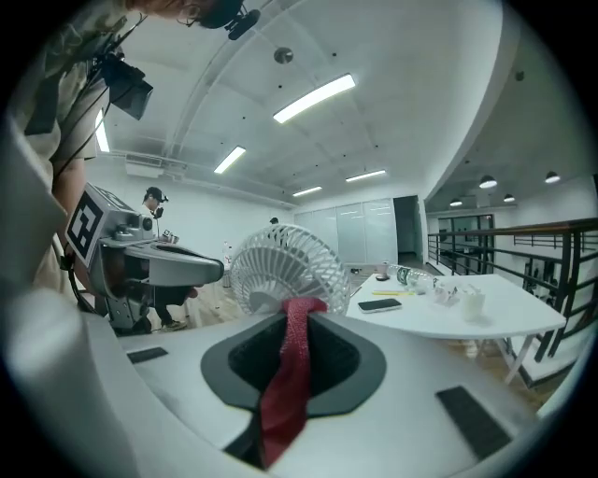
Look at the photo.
Looking through the camera, point (x=258, y=226) is about 5.18 m away.
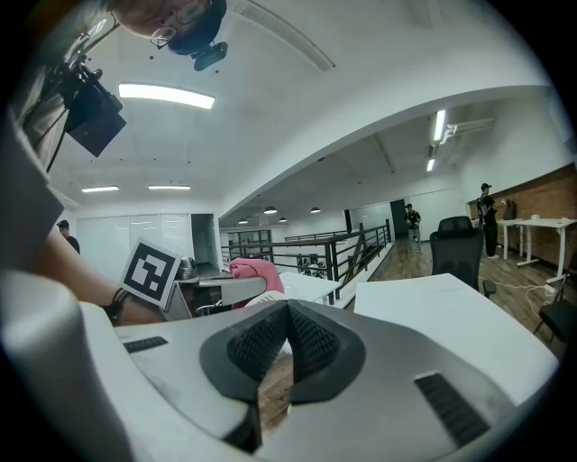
Looking through the camera, point (x=203, y=218) is about 4.93 m away.
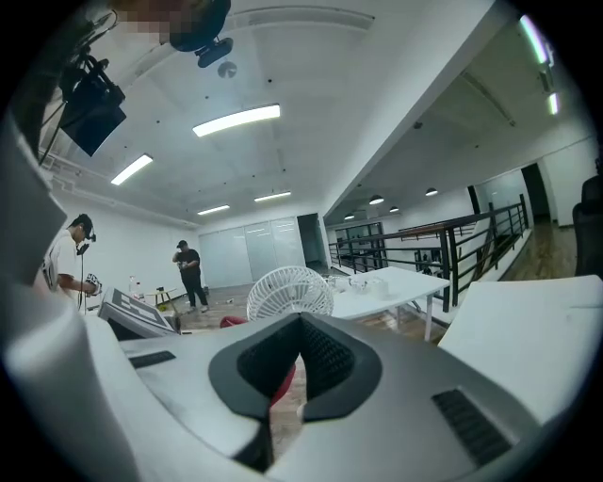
Looking through the camera, point (x=364, y=232) is about 5.76 m away.
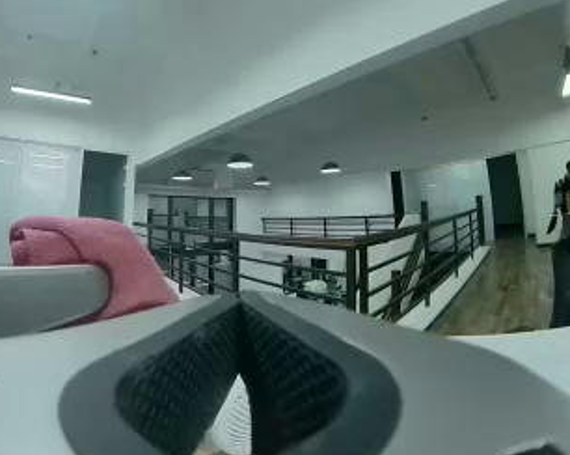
Looking through the camera, point (x=101, y=172) is about 4.72 m away.
